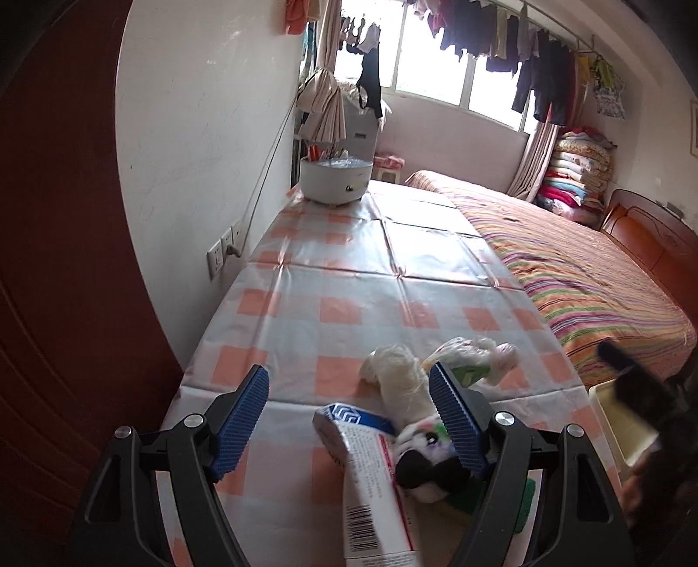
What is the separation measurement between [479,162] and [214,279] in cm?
281.3

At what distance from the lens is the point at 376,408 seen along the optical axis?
25.2 cm

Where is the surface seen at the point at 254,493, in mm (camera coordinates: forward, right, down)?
(165, -77, 162)

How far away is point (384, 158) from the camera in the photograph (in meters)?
2.164

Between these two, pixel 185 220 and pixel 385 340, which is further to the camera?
pixel 185 220

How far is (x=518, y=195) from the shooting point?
2367 mm

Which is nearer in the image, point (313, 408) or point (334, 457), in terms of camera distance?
point (334, 457)

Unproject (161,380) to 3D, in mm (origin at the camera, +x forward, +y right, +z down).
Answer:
(226, -202, 91)

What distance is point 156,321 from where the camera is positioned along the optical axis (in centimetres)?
21.9

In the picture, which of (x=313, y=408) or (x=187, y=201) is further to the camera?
(x=187, y=201)

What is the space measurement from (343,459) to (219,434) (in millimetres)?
113

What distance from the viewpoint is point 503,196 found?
4.430 ft

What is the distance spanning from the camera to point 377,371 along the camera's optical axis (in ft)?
0.785

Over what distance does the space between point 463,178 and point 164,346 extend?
9.773ft

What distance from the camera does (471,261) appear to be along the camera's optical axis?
1.796 feet

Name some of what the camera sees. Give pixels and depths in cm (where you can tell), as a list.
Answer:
- printed wrapper [430, 458]: 15.1 cm
- crumpled white plastic bag [399, 375]: 22.4 cm
- striped bed [580, 271]
- checked table [349, 279]: 42.8 cm
- white carton [371, 493]: 13.1 cm
- dark red door [53, 262]

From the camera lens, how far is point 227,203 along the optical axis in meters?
0.710

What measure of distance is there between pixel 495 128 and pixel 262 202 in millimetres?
2611
